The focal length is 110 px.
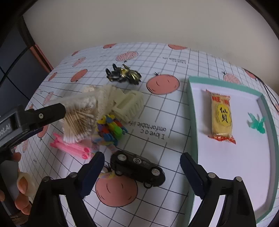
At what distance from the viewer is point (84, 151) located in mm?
153

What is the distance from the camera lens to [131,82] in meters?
0.203

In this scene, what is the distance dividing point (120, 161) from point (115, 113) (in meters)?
0.081

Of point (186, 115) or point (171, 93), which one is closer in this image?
point (186, 115)

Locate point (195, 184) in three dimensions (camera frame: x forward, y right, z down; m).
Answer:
(0.071, 0.045, 0.051)

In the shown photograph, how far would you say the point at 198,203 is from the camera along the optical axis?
0.106 metres

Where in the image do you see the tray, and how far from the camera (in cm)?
[192, 113], 15.0 cm

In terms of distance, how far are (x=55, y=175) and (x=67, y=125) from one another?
0.134m

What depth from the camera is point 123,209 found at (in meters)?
0.121

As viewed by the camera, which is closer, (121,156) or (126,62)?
(121,156)

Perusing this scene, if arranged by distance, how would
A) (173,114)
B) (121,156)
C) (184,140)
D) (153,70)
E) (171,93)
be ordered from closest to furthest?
(121,156) → (184,140) → (173,114) → (171,93) → (153,70)

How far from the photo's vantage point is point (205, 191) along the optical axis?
0.182ft

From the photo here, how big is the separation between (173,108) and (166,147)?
2.78 inches

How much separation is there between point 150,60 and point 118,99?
0.168 m

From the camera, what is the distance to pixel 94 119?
0.569ft

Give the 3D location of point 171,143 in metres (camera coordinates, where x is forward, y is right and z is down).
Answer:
(0.157, 0.046, 0.030)

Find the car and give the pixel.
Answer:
[137,168]

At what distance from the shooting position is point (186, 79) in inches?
8.25

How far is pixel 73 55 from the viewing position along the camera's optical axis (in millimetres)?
456
